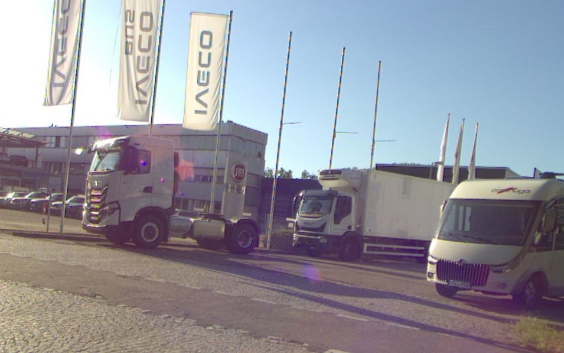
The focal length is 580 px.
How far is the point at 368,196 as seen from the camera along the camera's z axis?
24.2 m

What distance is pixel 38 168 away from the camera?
241 ft

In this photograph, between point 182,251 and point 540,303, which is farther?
point 182,251

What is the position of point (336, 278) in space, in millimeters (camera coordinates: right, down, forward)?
(1352, 2520, 14924)

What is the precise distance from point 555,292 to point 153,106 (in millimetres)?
14376

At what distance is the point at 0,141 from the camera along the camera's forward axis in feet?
236

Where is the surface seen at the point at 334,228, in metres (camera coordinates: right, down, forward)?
(2.02, 2.00, 23.32)

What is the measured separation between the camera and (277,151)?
25124 millimetres

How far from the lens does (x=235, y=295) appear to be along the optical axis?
9794 millimetres

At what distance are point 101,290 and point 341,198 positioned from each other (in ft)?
54.4

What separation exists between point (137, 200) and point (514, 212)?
10619mm

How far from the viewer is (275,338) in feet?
21.8

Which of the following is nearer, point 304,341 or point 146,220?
point 304,341

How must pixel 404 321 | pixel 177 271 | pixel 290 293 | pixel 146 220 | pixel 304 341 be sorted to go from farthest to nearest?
pixel 146 220
pixel 177 271
pixel 290 293
pixel 404 321
pixel 304 341

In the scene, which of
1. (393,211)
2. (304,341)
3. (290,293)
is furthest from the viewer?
(393,211)

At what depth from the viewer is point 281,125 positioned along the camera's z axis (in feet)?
82.9

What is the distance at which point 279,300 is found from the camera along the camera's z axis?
9925mm

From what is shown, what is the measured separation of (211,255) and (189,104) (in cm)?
744

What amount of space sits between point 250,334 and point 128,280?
4.01m

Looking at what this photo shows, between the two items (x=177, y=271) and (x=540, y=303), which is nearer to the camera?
(x=177, y=271)

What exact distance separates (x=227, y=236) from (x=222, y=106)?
565 centimetres

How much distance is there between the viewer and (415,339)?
753cm

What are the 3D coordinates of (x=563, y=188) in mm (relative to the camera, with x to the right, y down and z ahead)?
(5839, 290, 12925)
